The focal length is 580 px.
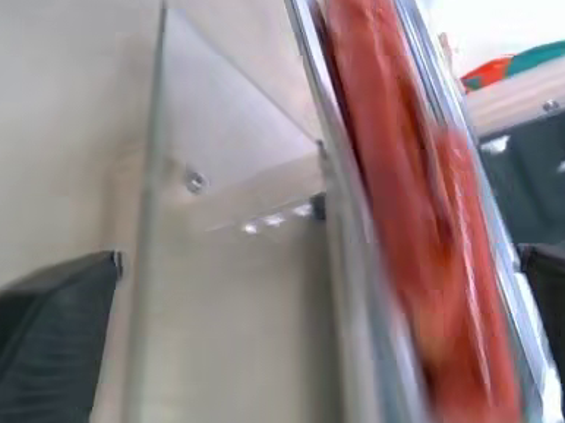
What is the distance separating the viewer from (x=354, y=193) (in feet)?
0.358

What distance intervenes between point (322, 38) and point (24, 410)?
9.0cm

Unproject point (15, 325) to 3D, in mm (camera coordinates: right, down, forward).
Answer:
(-32, 14, 69)

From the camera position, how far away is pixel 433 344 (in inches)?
4.00

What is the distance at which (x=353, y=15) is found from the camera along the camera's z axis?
115 mm

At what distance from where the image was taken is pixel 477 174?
118 mm

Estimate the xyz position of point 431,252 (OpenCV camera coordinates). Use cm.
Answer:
(2.7, 0.7, 10.4)

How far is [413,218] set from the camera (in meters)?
0.105

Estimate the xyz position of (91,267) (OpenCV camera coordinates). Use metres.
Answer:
(-0.029, 0.009, 0.090)

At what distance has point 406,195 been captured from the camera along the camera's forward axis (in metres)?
0.106

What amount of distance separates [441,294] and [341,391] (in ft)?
0.702

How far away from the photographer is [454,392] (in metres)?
0.101

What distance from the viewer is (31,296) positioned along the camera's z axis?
0.074 meters

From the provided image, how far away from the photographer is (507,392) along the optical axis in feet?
0.341
